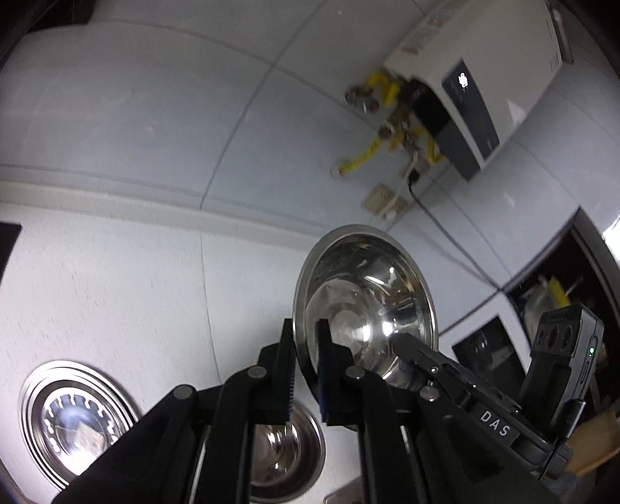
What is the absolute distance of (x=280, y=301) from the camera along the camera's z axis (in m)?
0.530

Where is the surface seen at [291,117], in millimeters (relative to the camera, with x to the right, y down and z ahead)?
(-35, -262, 420)

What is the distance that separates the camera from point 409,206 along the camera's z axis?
75.4 cm

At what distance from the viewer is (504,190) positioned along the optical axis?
514 millimetres

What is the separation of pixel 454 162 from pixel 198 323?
60.6 cm

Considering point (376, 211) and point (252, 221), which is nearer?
point (252, 221)

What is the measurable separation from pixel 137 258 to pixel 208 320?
0.613 feet

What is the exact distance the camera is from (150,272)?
38.2 centimetres

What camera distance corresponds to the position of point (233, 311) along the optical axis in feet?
1.452

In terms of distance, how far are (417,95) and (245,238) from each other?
1.628ft

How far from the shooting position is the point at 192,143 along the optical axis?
0.389 meters

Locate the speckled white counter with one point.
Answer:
[94,280]

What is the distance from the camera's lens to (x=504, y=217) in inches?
20.03

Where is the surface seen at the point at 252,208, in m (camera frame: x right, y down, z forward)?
(-0.137, -0.105, 0.559)

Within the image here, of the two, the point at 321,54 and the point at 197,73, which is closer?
the point at 197,73

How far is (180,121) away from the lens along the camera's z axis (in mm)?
346

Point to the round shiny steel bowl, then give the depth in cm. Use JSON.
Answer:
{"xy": [361, 296], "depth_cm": 16.8}

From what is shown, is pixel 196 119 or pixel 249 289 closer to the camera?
pixel 196 119

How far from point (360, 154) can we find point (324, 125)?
126 millimetres
